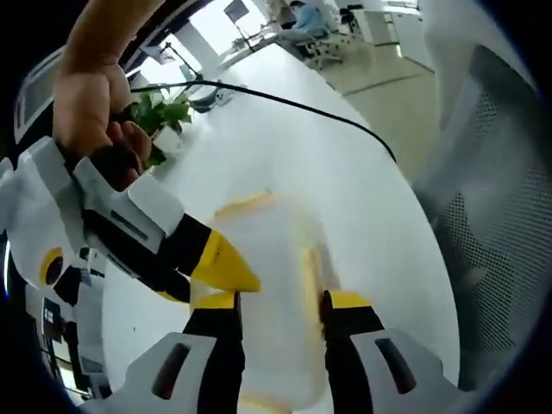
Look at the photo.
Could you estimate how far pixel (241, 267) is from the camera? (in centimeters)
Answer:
9.9 centimeters
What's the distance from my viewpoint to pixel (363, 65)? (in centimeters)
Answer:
169.9 centimeters
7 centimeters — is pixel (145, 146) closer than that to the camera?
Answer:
no
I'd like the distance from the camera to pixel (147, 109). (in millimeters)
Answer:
407 millimeters
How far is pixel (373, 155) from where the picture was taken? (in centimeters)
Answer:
21.0 centimeters
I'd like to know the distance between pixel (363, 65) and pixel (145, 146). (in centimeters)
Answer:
271.3 centimeters
